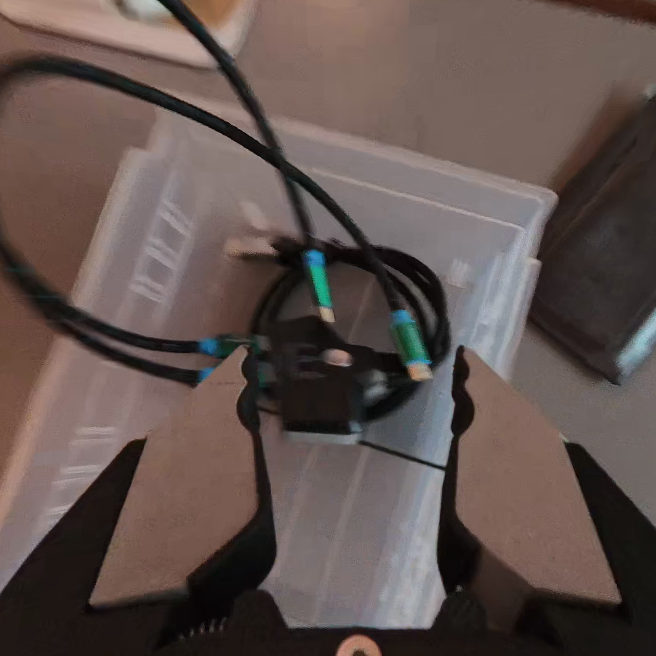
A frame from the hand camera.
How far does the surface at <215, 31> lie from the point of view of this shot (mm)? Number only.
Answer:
373
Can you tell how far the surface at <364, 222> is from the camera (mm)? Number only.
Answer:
276
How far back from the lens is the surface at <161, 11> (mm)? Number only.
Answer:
278
